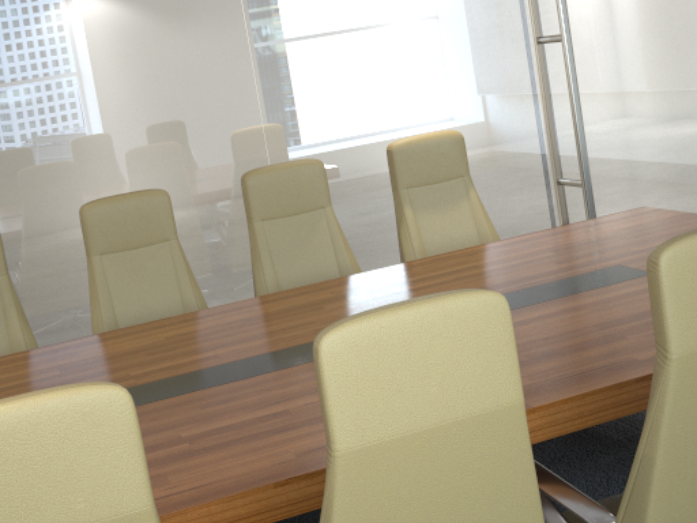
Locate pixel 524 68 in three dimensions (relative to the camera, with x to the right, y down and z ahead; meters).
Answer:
(1.23, -1.34, 8.31)

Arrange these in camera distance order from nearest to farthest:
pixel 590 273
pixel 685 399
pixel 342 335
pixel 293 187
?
pixel 342 335
pixel 685 399
pixel 590 273
pixel 293 187

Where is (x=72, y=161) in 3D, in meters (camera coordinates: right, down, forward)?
(-1.67, -0.61, 7.34)

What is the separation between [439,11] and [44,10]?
8.50 ft

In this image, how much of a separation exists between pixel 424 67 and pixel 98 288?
3.24m

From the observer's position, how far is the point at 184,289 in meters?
5.78

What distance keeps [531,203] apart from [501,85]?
0.86m

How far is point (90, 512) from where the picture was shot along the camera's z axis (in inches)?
90.4

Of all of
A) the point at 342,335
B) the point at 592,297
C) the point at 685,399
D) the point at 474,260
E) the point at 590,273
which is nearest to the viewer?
the point at 342,335

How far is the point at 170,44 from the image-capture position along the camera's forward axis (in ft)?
24.5

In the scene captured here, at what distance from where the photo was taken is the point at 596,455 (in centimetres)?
534

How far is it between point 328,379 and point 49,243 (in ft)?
17.2

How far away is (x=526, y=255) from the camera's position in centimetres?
534

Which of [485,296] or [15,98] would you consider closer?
[485,296]

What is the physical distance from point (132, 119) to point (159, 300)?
6.71ft

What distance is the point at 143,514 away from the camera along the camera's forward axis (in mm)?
2335

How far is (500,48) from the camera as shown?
8.23m

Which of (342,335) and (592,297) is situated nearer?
(342,335)

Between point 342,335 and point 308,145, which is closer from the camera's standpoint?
point 342,335

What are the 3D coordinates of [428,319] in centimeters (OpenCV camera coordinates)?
(16, 12, 249)

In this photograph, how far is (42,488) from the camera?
7.42 feet

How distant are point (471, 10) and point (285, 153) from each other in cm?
164

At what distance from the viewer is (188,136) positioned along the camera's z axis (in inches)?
298
